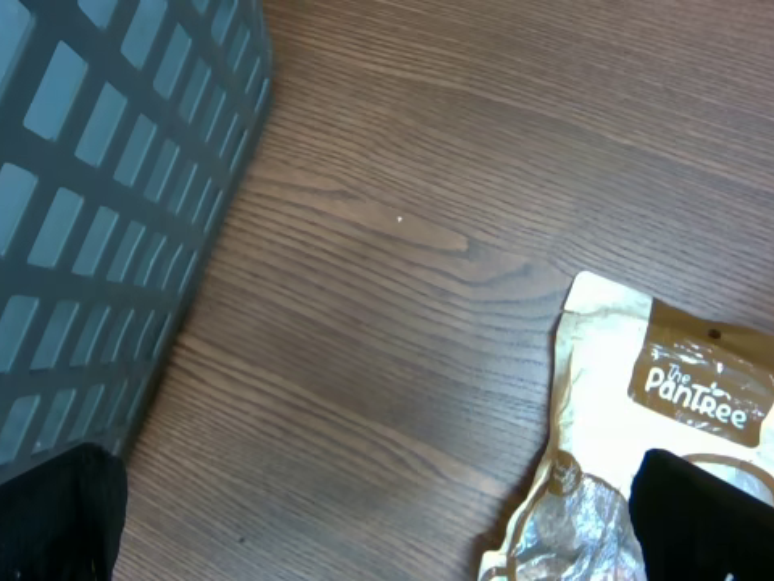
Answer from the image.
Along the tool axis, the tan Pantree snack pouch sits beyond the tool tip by 6.1 inches.
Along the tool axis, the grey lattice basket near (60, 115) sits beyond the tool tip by 3.5 inches.
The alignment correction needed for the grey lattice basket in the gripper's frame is 3.5 inches to the left and 2.0 inches up.
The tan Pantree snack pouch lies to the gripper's right.
